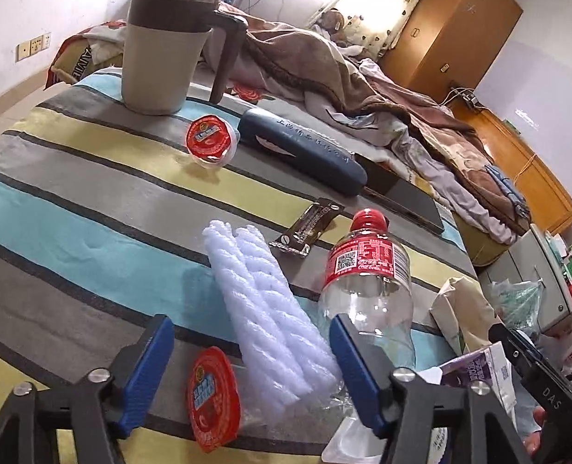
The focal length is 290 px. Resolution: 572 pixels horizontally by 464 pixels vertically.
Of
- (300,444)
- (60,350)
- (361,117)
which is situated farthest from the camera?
(361,117)

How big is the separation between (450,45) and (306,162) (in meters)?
2.29

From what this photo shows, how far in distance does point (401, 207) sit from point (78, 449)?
0.37m

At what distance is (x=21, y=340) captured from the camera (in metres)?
0.09

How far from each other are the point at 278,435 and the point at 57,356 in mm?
120

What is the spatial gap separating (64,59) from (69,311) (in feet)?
2.47

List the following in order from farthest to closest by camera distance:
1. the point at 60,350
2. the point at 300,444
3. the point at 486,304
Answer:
the point at 486,304, the point at 300,444, the point at 60,350

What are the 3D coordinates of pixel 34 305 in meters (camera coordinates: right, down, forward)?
(-0.128, 0.037, 0.100)

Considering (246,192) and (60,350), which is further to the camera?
(246,192)

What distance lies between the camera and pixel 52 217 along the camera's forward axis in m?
0.13

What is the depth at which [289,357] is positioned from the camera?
10.2 centimetres

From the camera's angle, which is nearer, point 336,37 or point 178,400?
point 178,400

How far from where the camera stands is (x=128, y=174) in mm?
185

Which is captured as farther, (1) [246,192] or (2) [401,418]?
(1) [246,192]

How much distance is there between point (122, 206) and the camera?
166 millimetres

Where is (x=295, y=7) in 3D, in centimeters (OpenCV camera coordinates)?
(16.2, -209.9, 204.4)

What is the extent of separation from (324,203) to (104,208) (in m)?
0.18

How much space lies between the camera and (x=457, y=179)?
922 mm

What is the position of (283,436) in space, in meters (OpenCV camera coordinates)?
(0.002, 0.108, 0.122)

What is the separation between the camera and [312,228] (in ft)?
0.74

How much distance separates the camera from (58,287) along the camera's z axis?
0.373 feet

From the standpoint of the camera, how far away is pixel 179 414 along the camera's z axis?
0.11 meters

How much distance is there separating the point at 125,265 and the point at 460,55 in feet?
8.33
